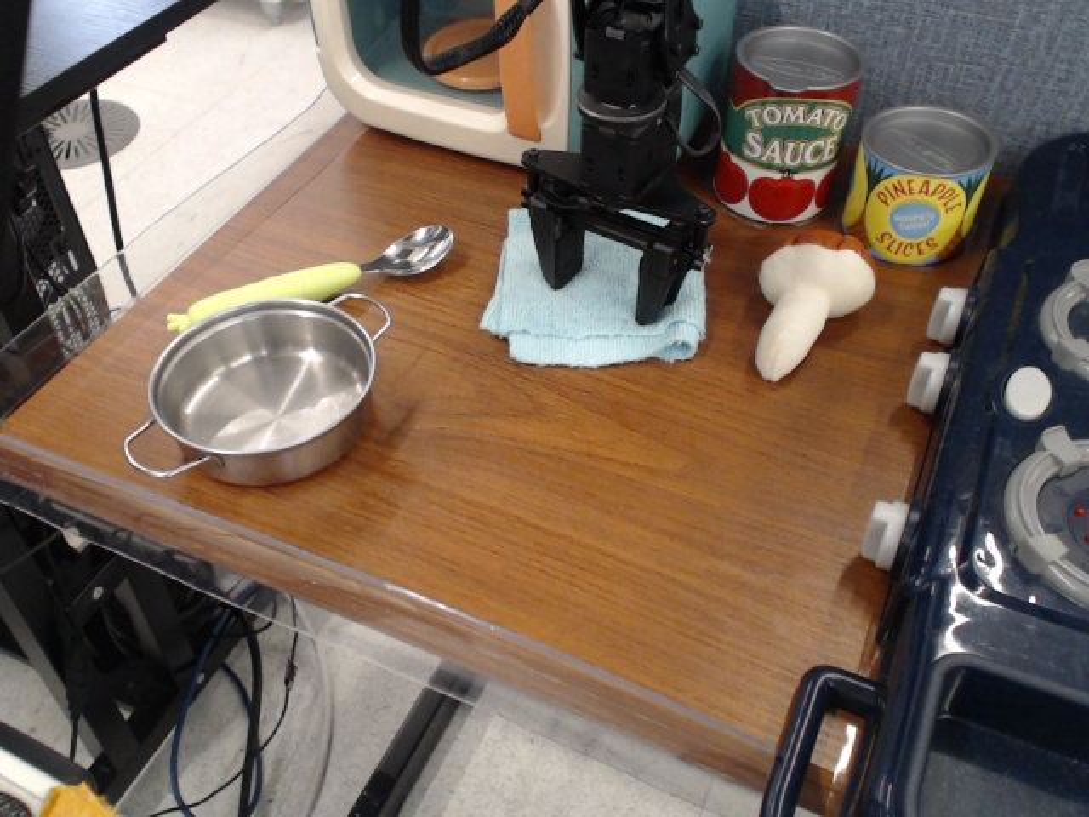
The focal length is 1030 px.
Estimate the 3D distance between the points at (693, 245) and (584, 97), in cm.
8.5
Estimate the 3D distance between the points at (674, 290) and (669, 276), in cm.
3.5
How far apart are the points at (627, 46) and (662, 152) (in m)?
0.069
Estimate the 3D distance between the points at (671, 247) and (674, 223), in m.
0.013
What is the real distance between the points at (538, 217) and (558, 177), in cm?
2.4
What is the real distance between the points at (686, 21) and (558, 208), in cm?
10.9
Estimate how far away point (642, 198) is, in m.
0.478
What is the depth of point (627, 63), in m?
0.431
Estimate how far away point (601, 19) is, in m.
0.431
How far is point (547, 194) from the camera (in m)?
0.504
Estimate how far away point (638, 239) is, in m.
0.494
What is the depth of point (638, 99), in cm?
43.9
